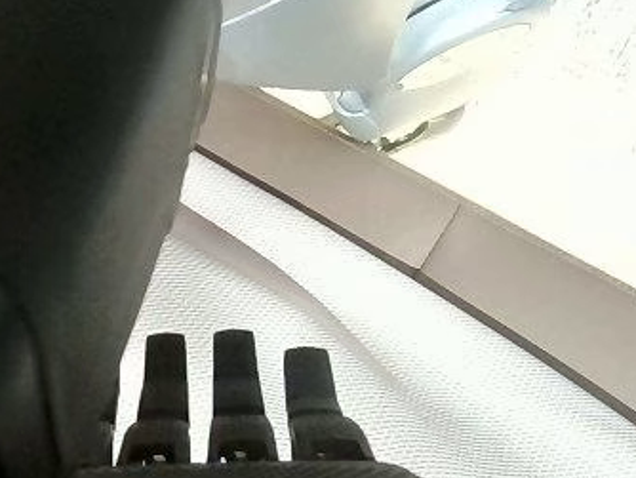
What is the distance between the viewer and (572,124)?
0.639 metres

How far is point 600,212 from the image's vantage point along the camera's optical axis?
646 mm

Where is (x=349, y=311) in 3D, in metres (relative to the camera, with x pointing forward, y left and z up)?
(0.394, -0.020, -0.047)

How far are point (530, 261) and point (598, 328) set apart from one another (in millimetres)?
60

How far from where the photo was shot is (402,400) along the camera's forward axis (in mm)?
368

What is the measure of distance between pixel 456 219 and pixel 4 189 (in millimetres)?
410

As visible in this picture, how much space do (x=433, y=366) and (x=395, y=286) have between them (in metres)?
0.057

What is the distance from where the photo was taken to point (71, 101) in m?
0.063

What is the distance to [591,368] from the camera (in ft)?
1.418

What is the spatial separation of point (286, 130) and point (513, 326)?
0.208 metres

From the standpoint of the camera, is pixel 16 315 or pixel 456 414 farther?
pixel 456 414

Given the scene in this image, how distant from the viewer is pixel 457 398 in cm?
38.7

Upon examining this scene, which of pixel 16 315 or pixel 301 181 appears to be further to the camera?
pixel 301 181

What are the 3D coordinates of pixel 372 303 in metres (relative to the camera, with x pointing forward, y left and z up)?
(0.402, -0.034, -0.043)

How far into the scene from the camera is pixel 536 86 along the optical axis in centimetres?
63.8

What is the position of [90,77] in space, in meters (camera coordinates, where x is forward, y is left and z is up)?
(0.066, 0.026, 0.019)

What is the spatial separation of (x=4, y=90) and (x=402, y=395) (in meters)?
0.341

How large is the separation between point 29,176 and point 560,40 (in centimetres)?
64.3

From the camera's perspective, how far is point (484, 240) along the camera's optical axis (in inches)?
17.48

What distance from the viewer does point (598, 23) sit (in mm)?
627
